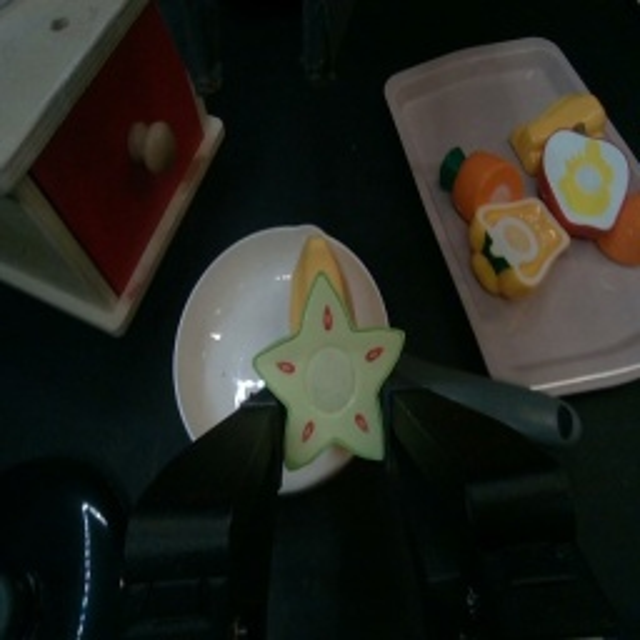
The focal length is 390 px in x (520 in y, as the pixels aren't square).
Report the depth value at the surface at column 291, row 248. approx. 24.9 cm
